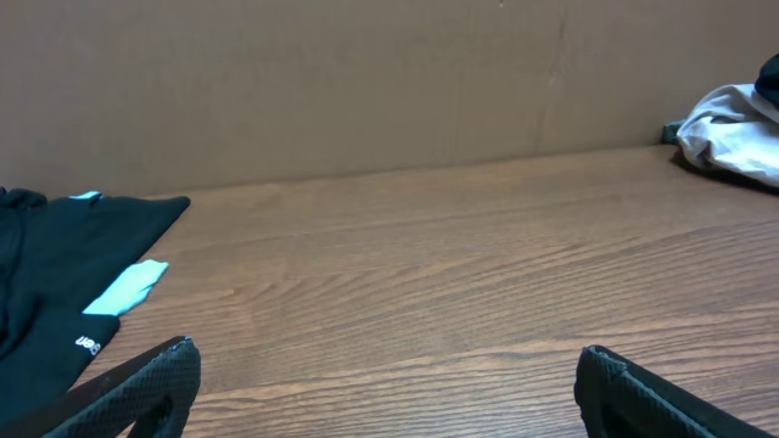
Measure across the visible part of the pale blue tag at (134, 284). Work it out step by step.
True size ≈ 7.8 cm
Edges: (103, 315), (158, 261)
Size in pixels = √((158 − 103)² + (315 − 261)²) = 77 px
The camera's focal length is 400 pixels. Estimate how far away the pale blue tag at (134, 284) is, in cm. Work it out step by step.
Distance = focal length × true size ÷ size in pixels = 400 × 7.8 ÷ 77 = 40.5 cm
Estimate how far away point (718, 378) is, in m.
0.282
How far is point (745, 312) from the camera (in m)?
0.339
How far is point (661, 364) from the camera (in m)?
0.295
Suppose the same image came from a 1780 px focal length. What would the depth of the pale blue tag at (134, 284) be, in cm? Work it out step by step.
Distance = focal length × true size ÷ size in pixels = 1780 × 7.8 ÷ 77 = 180.3 cm
